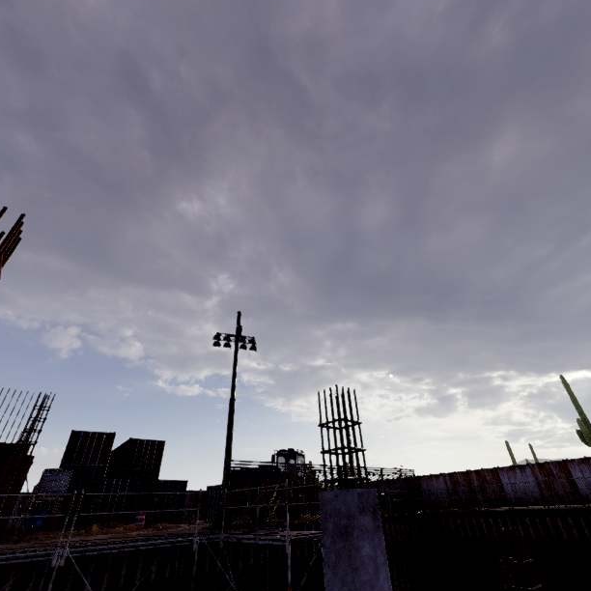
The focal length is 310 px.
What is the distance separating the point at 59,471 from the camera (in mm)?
16180

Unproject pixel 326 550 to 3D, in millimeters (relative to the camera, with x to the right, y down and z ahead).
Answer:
(424, 3479, 4183)

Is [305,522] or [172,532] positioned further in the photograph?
[305,522]

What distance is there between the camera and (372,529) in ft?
13.7

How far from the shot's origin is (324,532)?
169 inches

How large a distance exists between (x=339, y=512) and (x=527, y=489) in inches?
892

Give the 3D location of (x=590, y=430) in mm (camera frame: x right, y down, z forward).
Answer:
(25115, 11603, 26017)

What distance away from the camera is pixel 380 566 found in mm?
4003

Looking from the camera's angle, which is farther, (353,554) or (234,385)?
(234,385)

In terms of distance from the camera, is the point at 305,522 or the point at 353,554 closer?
the point at 353,554

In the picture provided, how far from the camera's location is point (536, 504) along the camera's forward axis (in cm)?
1879

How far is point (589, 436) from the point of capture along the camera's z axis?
25.4 meters

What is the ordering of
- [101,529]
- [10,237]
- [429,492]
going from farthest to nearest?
[429,492]
[101,529]
[10,237]

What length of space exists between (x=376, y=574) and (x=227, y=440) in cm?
1352

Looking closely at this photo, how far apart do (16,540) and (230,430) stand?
28.5 feet

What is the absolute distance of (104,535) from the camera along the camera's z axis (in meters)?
13.2

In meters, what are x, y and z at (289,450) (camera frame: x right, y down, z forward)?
(-0.47, 11.77, 23.26)

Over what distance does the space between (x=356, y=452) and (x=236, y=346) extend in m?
15.0

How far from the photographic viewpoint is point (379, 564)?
158 inches

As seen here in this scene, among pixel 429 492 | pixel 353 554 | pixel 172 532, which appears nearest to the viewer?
pixel 353 554

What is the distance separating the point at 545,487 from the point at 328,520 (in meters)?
22.4

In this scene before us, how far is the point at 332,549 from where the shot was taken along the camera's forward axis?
13.5 feet

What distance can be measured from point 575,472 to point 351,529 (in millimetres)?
22282
